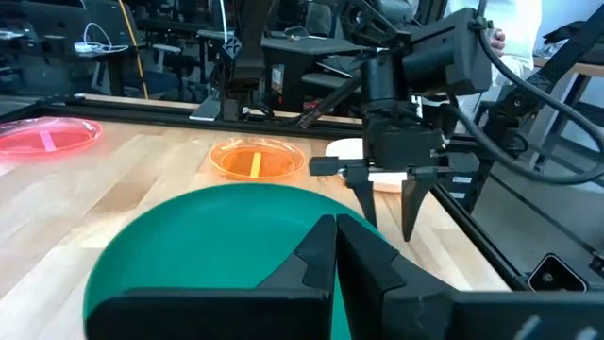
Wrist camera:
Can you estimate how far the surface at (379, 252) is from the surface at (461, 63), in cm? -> They're about 25.6 centimetres apart.
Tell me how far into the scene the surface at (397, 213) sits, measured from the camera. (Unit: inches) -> The surface at (397, 213) sits about 16.7 inches away.
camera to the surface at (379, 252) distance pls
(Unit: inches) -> The surface at (379, 252) sits about 2.9 inches away.
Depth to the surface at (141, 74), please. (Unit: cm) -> Depth: 205.4 centimetres.
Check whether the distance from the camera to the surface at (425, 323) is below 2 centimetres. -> no
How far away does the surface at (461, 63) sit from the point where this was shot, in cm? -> Looks like 26.8 centimetres.
